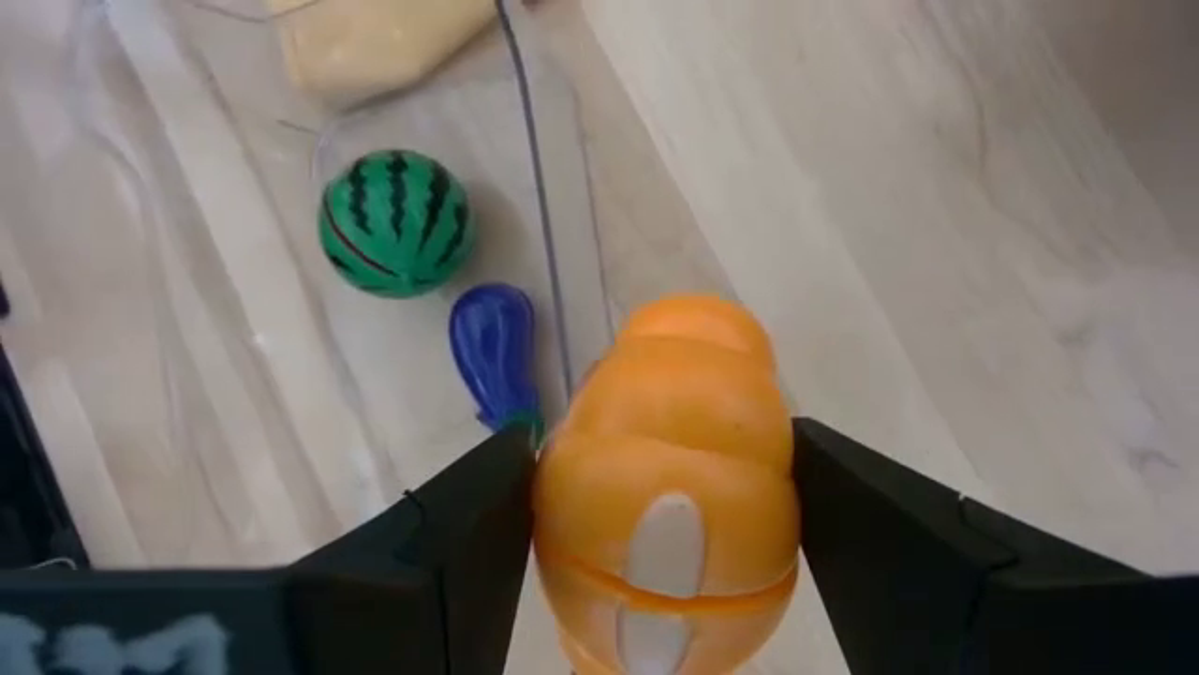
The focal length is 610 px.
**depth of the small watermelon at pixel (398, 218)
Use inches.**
Around 9.0 in

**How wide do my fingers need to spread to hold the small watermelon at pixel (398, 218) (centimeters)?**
Around 5.8 cm

